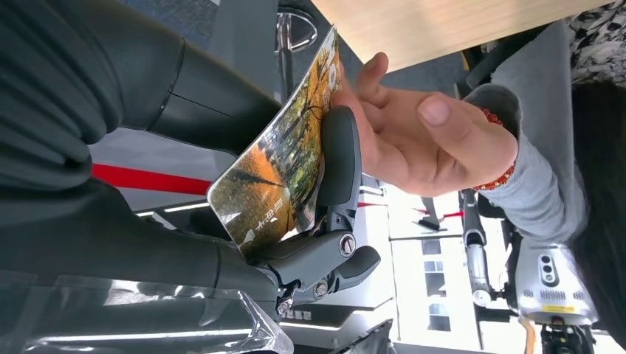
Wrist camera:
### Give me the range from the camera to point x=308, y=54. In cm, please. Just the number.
182.9

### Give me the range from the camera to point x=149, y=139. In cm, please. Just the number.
323.8

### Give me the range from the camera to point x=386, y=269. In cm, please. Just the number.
590.0

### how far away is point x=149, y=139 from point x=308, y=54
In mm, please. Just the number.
2184

